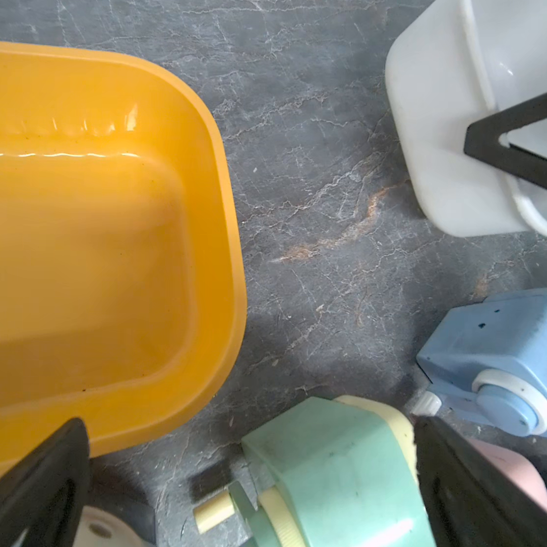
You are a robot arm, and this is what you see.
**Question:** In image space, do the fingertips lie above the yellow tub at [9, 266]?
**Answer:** no

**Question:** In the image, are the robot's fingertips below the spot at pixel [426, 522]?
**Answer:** no

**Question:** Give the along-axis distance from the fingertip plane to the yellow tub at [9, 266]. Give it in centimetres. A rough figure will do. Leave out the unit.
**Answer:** 9

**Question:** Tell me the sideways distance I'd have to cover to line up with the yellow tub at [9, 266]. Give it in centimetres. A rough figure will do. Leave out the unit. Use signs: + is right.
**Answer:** -13

